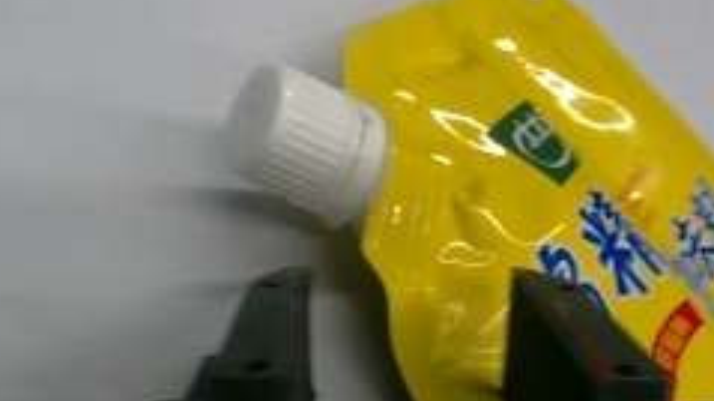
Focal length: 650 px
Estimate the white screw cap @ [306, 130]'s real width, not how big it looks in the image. 18 millimeters.
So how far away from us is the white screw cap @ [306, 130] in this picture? 93 millimeters.
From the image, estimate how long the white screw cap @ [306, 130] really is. 25 millimeters.
